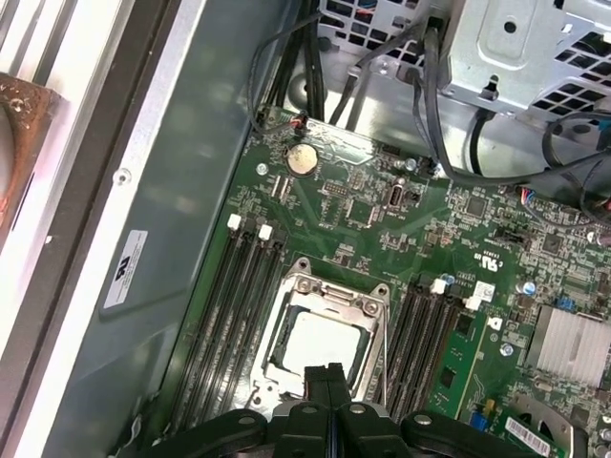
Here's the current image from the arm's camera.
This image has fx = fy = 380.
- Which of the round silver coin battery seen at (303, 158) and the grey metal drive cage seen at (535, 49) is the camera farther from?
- the round silver coin battery
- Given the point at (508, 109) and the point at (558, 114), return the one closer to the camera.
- the point at (508, 109)
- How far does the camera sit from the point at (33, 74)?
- 27.1 cm
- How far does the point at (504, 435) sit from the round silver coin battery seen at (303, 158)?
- 20.8 cm
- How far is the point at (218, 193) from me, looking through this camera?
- 24.2 cm
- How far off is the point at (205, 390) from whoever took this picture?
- 24.5 cm
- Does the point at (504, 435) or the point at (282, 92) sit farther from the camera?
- the point at (282, 92)
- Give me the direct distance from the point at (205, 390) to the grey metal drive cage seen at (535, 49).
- 26.6 cm
